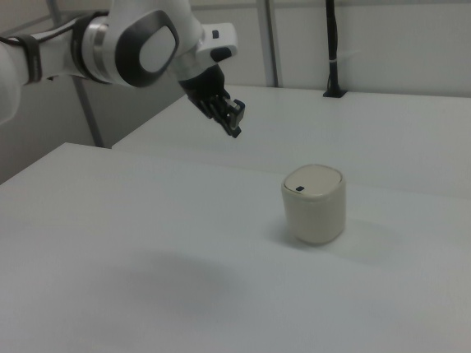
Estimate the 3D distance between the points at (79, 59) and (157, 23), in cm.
13.1
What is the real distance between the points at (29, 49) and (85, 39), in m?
0.076
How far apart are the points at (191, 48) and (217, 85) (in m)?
0.090
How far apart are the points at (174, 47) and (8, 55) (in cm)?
23.5
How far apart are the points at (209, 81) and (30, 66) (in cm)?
27.3
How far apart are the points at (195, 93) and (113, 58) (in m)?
0.188
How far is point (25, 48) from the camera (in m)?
0.671
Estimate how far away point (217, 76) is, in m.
0.842
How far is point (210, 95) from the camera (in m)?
0.851
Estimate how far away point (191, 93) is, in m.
0.849
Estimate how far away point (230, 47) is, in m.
0.787
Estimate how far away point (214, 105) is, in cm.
88.4
